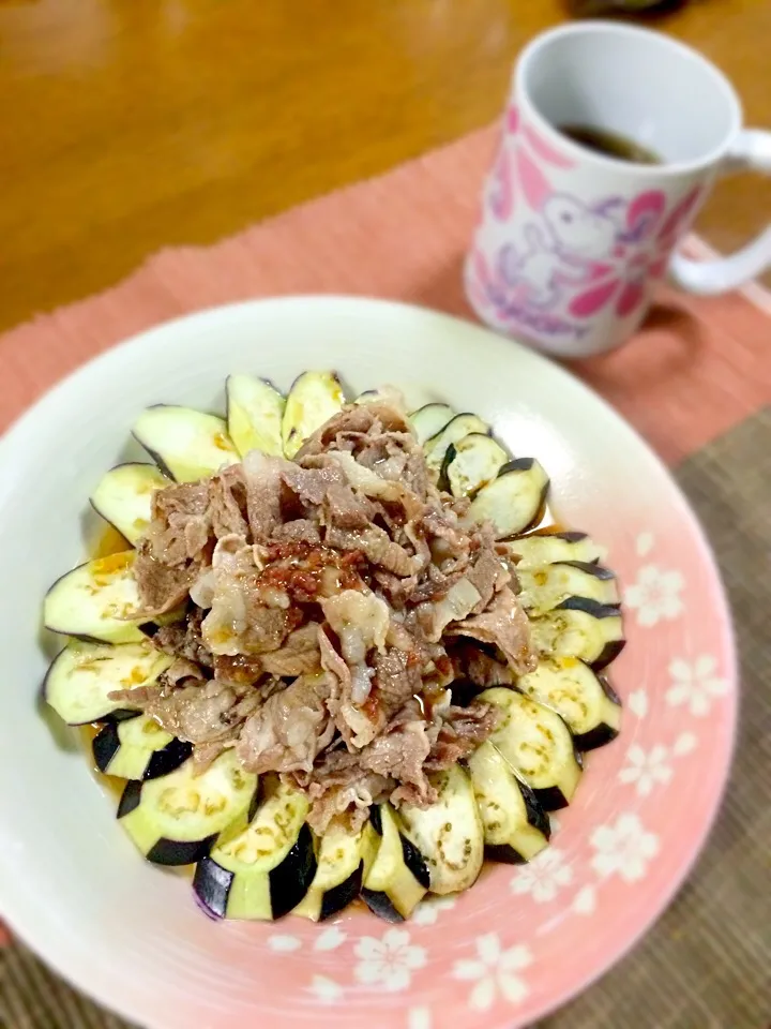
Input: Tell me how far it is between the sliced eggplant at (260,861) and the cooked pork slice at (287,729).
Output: 1.8 inches
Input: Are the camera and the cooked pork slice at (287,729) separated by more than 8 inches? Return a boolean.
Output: true
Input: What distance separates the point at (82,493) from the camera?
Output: 17.0 inches
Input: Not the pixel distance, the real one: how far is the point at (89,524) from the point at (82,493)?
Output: 0.5 inches
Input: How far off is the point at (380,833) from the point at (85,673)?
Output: 4.9 inches
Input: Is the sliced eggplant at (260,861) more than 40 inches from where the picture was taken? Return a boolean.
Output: false
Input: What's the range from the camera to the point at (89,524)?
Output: 17.1 inches
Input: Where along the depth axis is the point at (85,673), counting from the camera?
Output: 15.8 inches
